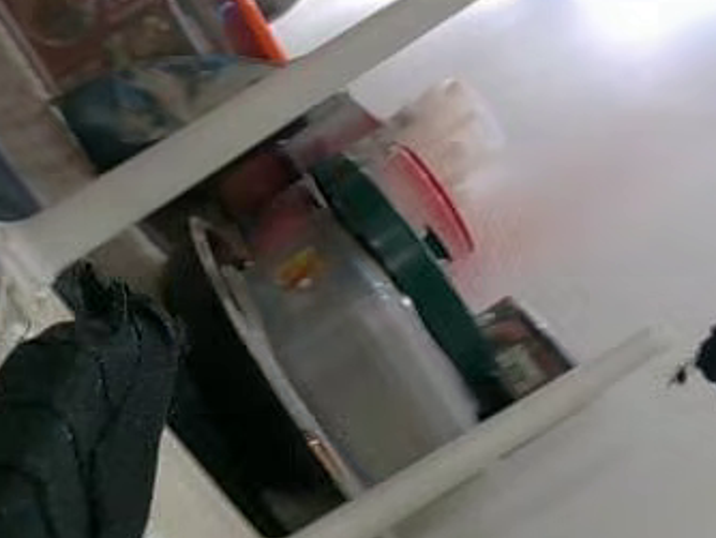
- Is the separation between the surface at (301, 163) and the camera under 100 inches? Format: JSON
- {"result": true}
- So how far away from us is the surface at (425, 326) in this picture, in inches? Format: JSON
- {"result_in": 36.1}
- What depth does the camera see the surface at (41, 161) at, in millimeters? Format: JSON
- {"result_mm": 1057}
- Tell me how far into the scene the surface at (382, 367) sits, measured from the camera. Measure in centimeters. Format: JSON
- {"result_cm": 85.5}
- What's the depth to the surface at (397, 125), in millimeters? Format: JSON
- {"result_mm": 1339}
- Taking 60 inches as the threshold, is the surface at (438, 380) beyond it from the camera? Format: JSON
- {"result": false}
